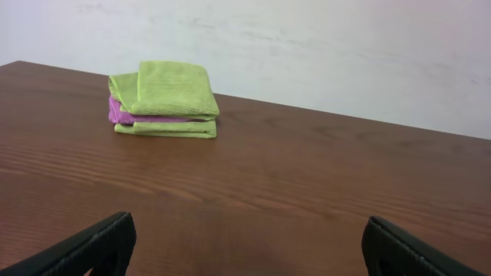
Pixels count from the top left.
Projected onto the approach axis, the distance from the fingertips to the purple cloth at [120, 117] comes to 11.3 in.
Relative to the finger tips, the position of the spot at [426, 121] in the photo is higher.
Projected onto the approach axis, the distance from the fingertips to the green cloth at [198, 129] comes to 12.7 in.
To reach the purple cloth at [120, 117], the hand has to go left.
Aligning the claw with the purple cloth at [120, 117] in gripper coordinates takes 7.8 in left and 2.7 in down.
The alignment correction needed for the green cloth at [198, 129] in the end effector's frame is 3.4 in left and 4.1 in down.
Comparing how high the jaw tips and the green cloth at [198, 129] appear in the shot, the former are lower.
